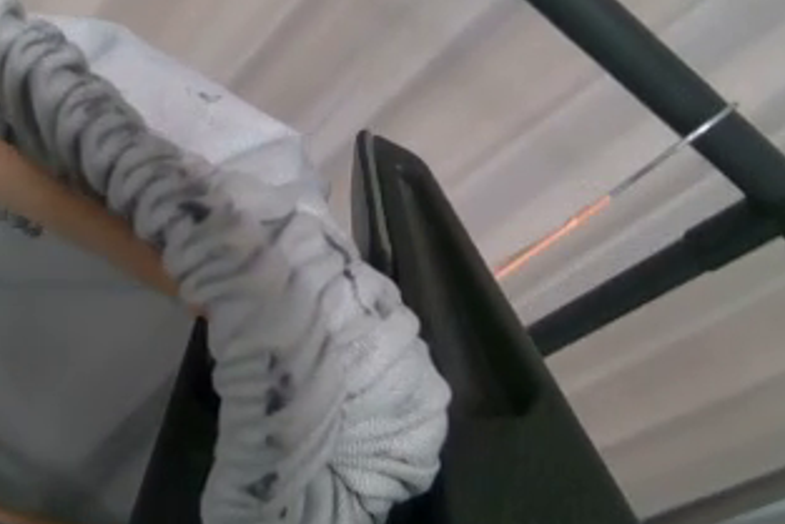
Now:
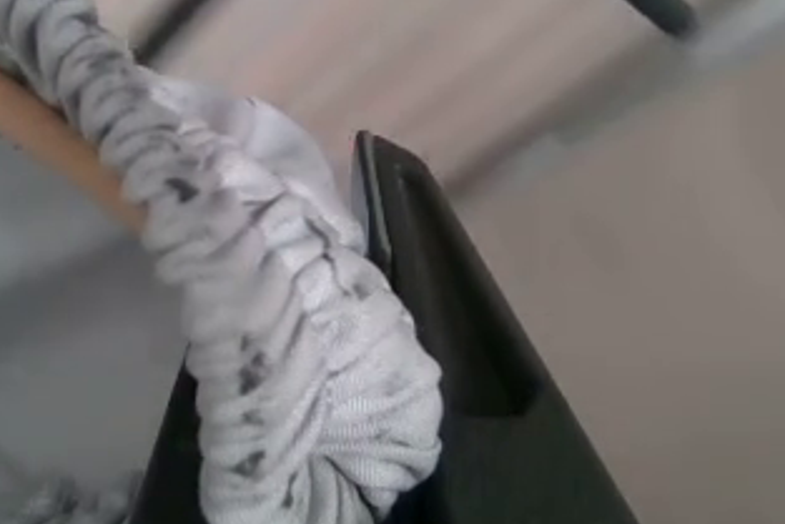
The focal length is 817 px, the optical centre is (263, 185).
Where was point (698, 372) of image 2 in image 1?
out of view
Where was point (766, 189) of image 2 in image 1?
out of view
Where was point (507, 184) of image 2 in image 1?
[774, 523]
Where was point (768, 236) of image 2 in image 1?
out of view
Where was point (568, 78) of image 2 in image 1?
out of view
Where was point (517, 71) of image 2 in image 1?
out of view
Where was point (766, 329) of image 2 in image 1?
out of view
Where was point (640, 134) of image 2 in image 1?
out of view
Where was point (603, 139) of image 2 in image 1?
out of view
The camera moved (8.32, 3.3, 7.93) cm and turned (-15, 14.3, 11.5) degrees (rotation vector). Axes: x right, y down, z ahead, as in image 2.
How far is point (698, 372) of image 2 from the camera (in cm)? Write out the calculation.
In image 1: out of view, so can't triangulate
Depth ~ 109.6 cm
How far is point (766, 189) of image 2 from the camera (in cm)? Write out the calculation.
In image 1: out of view, so can't triangulate
Depth ~ 110.8 cm
